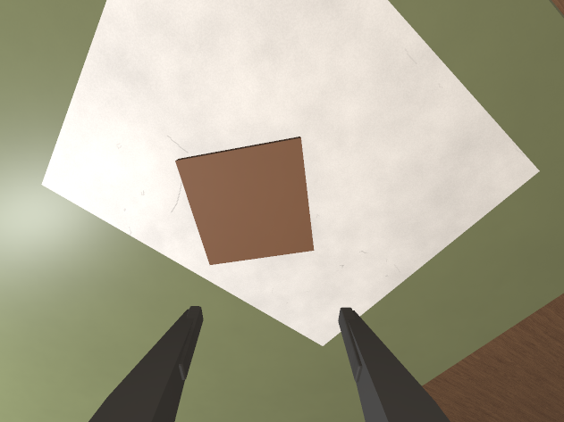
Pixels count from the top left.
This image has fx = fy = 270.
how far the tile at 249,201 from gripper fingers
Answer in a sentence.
The Euclidean distance from the gripper fingertips to the tile at 249,201 is 8.2 cm.
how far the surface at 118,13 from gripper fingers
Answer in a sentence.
The Euclidean distance from the gripper fingertips to the surface at 118,13 is 18.0 cm.
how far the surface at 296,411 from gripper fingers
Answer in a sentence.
The Euclidean distance from the gripper fingertips to the surface at 296,411 is 24.4 cm.
